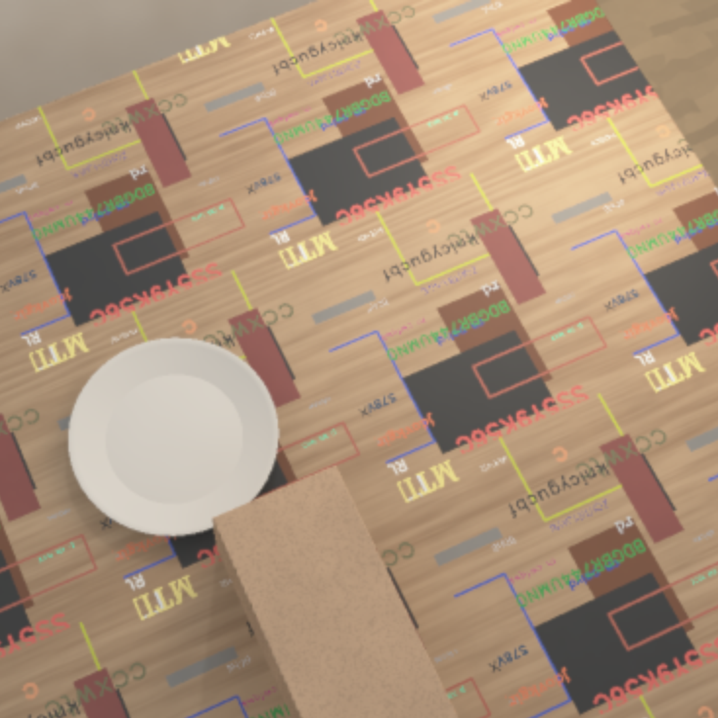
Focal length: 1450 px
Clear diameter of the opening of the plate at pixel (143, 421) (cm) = 16.0
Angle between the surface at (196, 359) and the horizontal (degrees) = 20
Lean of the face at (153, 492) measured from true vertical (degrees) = 88
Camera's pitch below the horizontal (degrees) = 67
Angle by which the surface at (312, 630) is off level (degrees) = 0
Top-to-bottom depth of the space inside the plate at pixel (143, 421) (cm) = 1.0
